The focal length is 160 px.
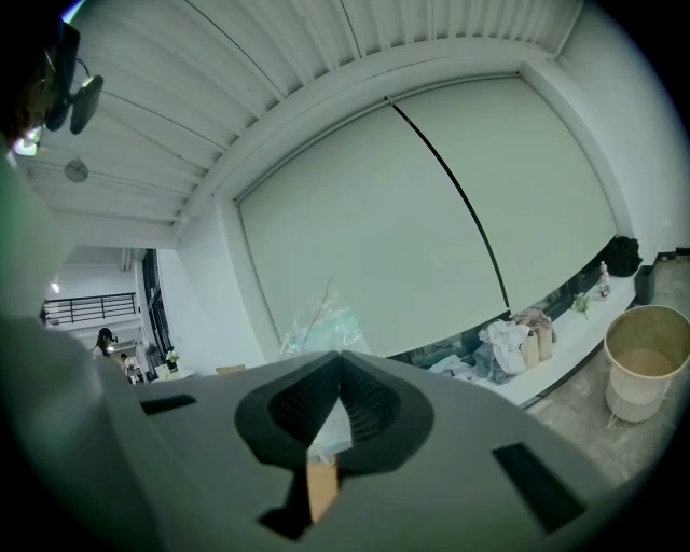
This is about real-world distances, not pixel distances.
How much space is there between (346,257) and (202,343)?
6.810ft

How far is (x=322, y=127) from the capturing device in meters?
1.151

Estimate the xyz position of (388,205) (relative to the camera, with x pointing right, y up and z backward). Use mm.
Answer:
(317, 465, -1042)

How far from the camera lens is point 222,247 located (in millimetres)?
1317

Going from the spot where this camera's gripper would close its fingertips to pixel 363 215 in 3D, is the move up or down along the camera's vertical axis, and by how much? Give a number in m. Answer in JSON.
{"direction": "up", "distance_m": 0.463}

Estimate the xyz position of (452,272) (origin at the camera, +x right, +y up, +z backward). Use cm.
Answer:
(70.3, 1.0, -92.9)

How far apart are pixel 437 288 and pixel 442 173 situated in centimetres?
78.9

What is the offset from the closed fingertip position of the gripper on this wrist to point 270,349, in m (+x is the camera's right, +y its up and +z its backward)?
(-0.606, -0.597, -1.149)

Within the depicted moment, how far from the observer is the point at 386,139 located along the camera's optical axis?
1.016 meters

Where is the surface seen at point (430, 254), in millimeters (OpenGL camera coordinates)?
(568, 120, -970)

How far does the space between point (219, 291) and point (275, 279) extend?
615 millimetres

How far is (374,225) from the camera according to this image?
42.45 inches

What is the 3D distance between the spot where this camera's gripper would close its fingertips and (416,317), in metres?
1.057

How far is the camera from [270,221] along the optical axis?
4.504 ft

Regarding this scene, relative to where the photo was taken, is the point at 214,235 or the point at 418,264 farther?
the point at 214,235

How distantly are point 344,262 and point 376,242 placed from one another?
0.267m

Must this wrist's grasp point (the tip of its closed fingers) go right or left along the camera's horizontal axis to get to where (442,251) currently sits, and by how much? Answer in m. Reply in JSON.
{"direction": "right", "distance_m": 0.649}

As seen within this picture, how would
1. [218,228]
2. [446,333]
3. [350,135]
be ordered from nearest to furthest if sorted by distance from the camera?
[446,333] → [350,135] → [218,228]

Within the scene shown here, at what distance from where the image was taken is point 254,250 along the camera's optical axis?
1.442m

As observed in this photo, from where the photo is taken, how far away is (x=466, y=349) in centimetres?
110.6

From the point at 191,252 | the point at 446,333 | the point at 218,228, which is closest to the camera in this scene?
the point at 446,333

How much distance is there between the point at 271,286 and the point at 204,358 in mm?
1518

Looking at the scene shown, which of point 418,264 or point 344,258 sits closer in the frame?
point 418,264

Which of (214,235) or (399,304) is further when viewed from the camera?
(214,235)

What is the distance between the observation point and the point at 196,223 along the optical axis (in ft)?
5.033

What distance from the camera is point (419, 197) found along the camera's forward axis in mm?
973

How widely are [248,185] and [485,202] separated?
208.7 centimetres
